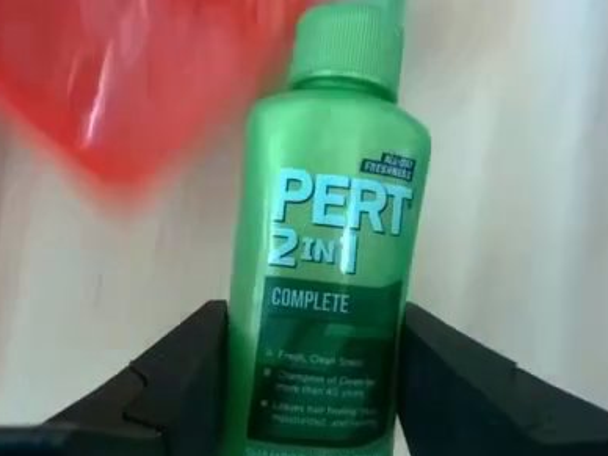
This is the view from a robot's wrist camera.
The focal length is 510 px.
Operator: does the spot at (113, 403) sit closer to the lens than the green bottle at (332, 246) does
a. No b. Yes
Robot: b
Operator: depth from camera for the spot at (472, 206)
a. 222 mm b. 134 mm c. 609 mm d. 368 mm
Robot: a
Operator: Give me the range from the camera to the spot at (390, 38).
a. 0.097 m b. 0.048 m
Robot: a
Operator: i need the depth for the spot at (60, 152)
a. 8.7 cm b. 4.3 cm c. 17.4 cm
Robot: c
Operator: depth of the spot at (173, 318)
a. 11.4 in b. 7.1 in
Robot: b
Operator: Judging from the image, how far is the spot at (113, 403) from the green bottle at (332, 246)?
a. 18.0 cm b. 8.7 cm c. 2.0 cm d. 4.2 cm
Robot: d
